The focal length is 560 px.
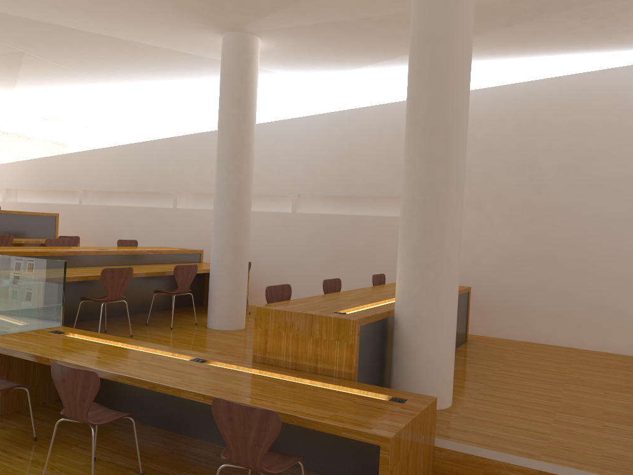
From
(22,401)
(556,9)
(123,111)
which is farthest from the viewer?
(123,111)

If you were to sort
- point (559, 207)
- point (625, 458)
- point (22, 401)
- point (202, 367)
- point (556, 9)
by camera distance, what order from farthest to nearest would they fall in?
1. point (559, 207)
2. point (556, 9)
3. point (22, 401)
4. point (202, 367)
5. point (625, 458)

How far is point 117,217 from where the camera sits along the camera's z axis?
9.49m

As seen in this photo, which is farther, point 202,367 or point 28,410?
point 28,410

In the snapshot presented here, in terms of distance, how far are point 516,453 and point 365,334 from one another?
3.62 feet

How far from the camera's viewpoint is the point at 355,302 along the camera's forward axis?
4.25 m

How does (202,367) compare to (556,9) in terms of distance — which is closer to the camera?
(202,367)

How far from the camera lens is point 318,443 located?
3490 mm

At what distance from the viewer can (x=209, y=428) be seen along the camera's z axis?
3887mm

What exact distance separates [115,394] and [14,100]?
8.24 meters

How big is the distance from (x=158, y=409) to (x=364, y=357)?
1.64 m

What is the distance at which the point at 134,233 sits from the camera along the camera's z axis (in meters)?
9.30

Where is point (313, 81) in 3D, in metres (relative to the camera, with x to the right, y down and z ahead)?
(-0.05, -2.19, 7.84)

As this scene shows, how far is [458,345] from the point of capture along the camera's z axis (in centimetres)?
591

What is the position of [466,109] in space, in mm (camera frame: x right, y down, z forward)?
(1009, -859, 3752)

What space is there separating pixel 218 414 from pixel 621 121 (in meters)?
5.44

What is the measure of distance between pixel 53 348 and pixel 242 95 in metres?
3.38

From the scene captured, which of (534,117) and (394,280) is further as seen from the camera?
(394,280)

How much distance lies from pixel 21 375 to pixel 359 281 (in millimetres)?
4230

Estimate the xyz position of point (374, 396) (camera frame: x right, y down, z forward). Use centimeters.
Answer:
(33, 91, 320)

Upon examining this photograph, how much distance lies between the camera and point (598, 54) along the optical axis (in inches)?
240

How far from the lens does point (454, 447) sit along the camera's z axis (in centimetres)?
313

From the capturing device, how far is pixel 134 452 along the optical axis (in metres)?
3.66
